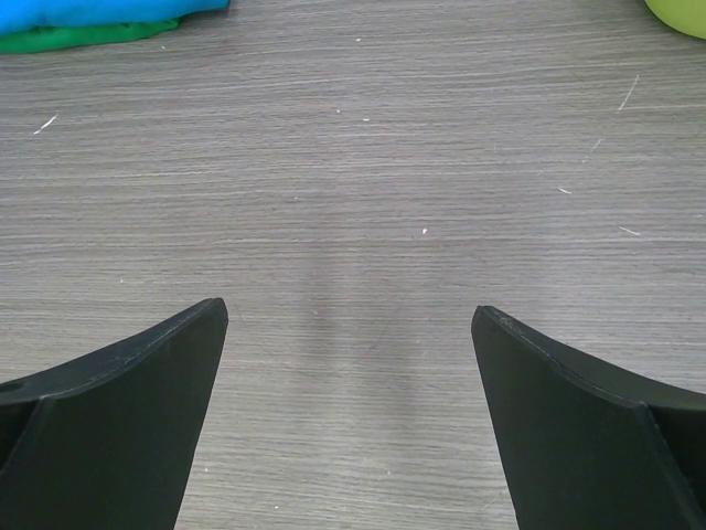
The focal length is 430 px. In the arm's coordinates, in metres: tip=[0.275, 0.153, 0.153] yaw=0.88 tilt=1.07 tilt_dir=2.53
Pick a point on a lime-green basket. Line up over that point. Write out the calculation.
Lime-green basket: pixel (685, 21)
Spot straight below the gripper: (381, 331)
Offset right in the image ≈ 0.197 m
Offset up in the image ≈ 0.193 m
Image right, in the arm's axes = (cos(yaw), sin(yaw)) = (cos(0.88), sin(0.88)) = (0.637, 0.771)
Image up, in the arm's axes = (-sin(yaw), cos(yaw)) = (-0.771, 0.637)
Move = offset right × image right + offset up × image up = 0.197 × (0.637, 0.771) + 0.193 × (-0.771, 0.637) = (-0.023, 0.275) m
Goal = tip + move = (0.275, 0.153) + (-0.023, 0.275) = (0.252, 0.428) m
Length of the move = √((-0.023)² + 0.275²) = 0.276 m
Lined up already (within 0.02 m)? 0.276 ≥ 0.02, so no
